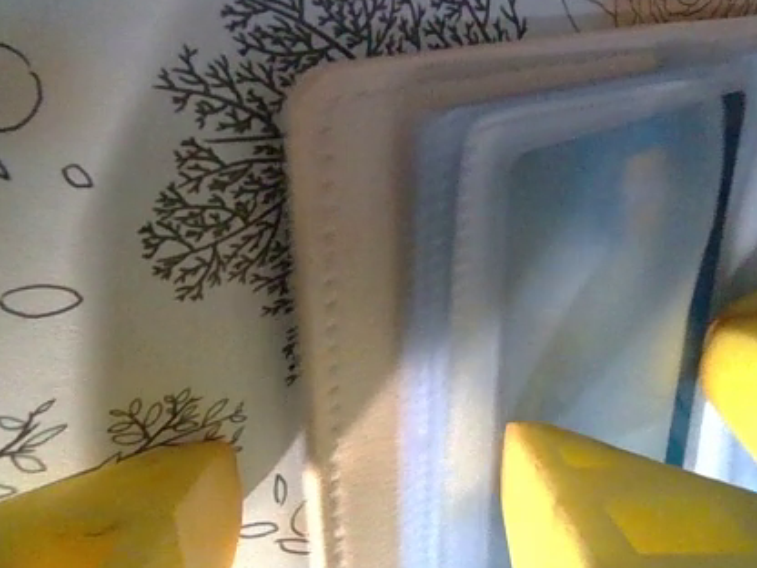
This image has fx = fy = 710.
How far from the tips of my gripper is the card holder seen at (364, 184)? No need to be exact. 4 cm
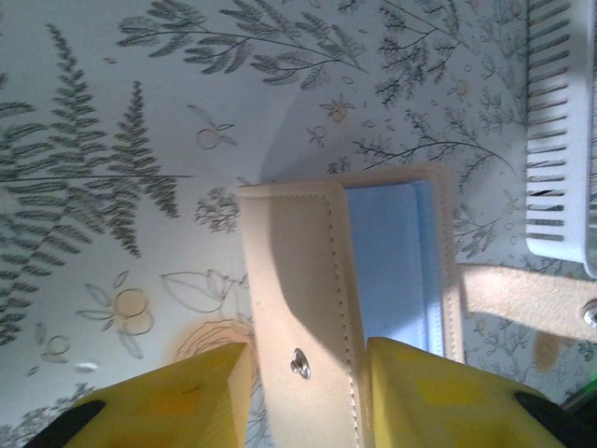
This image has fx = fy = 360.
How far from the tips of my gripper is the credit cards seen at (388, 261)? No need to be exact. 6 cm
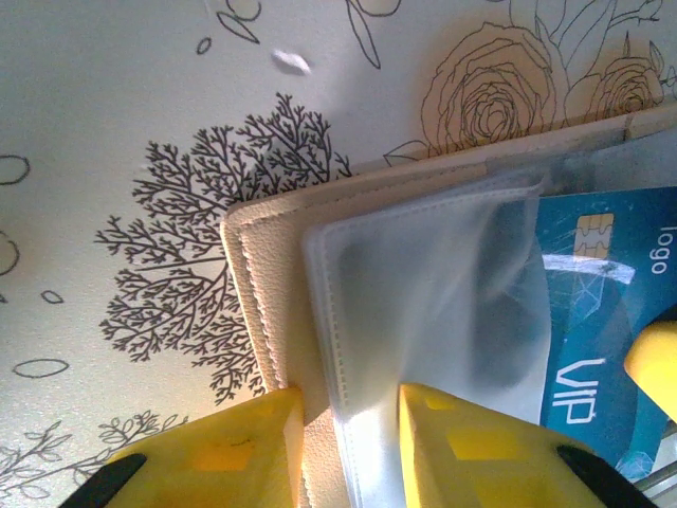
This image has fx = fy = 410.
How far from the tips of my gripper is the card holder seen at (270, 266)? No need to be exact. 4 cm
